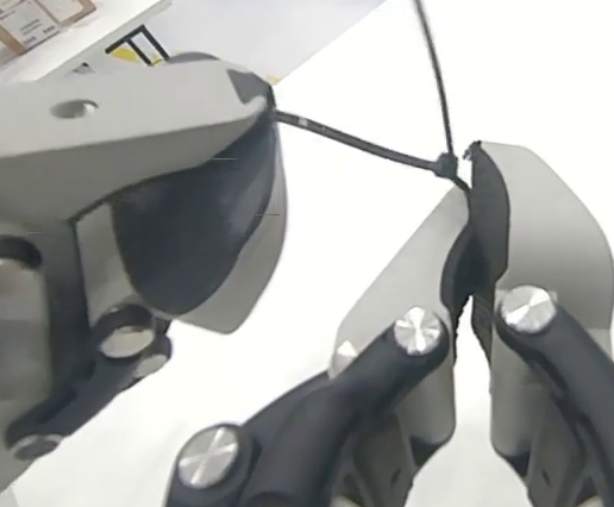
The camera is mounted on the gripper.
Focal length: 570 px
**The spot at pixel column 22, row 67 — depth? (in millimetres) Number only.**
1585

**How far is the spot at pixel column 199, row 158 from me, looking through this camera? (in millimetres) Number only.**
106

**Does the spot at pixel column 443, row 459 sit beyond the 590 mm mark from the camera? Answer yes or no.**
no

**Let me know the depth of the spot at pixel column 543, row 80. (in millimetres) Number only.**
371

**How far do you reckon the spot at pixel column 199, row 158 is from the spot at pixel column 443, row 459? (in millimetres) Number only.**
194

